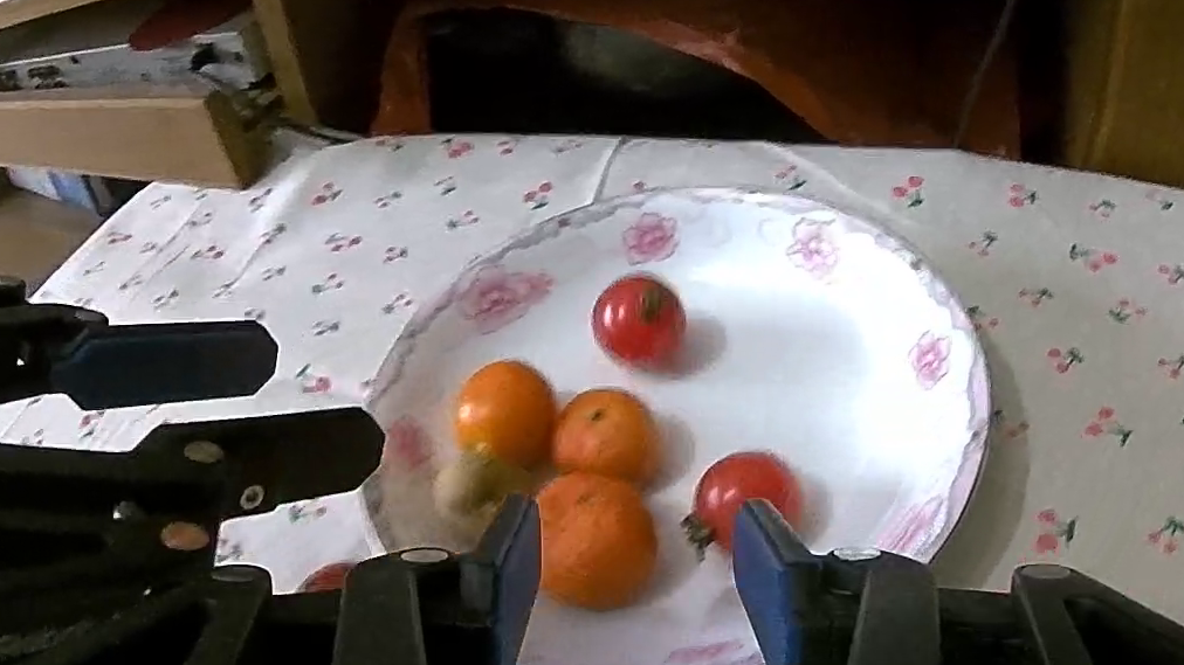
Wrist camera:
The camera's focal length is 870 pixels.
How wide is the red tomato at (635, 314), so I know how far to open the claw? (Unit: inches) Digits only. 1.2
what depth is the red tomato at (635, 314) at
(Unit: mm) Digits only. 273
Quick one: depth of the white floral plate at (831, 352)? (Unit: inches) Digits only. 10.8
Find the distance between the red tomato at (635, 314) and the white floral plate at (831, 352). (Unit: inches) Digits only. 2.5
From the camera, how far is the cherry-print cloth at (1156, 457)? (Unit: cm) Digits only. 23.1
